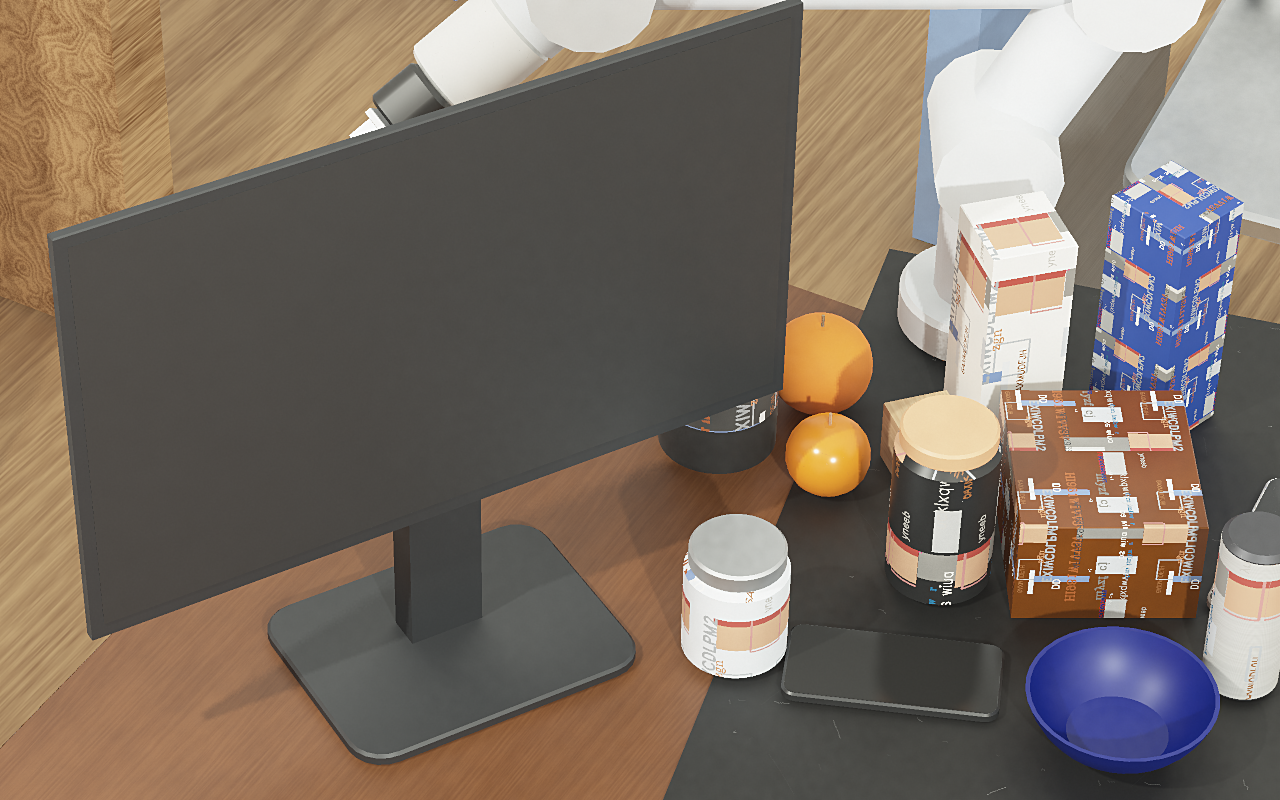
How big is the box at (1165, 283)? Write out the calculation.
True span ≈ 16.6 cm
Edges: (1150, 390), (1182, 167)
Span in the image = sqrt((1182 - 1150)^2 + (390 - 167)^2) = 225 px
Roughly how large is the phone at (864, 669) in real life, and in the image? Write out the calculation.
True span ≈ 14.9 cm
Edges: (785, 661), (1001, 684)
Span in the image = sqrt((1001 - 785)^2 + (684 - 661)^2) = 217 px
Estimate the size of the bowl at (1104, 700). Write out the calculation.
True span ≈ 12.9 cm
Edges: (1027, 700), (1219, 700)
Span in the image = 1219 - 1027 = 192 px
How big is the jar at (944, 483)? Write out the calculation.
True span ≈ 15.1 cm
Edges: (932, 604), (953, 395)
Span in the image = sqrt((953 - 932)^2 + (604 - 395)^2) = 210 px
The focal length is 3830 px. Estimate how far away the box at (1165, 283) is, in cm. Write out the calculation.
Distance from the camera = focal length * true span / span in the image = 3830 * 16.6 / 225 = 282.6 cm
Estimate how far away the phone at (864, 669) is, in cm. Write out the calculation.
Distance from the camera = focal length * true span / span in the image = 3830 * 14.9 / 217 = 263.0 cm
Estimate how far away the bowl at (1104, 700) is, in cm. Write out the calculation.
Distance from the camera = focal length * true span / span in the image = 3830 * 12.9 / 192 = 257.3 cm
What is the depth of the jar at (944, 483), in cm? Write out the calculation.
Distance from the camera = focal length * true span / span in the image = 3830 * 15.1 / 210 = 275.4 cm
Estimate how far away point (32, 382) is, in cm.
435.2
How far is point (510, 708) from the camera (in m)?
2.61
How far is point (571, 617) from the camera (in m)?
2.68
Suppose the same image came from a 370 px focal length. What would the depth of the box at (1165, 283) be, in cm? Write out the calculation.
Distance from the camera = focal length * true span / span in the image = 370 * 16.6 / 225 = 27.3 cm
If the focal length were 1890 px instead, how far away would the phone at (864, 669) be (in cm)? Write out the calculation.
Distance from the camera = focal length * true span / span in the image = 1890 * 14.9 / 217 = 129.8 cm
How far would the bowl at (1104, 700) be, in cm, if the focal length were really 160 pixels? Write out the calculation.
Distance from the camera = focal length * true span / span in the image = 160 * 12.9 / 192 = 10.8 cm
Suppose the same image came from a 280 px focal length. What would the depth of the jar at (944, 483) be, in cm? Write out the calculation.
Distance from the camera = focal length * true span / span in the image = 280 * 15.1 / 210 = 20.1 cm
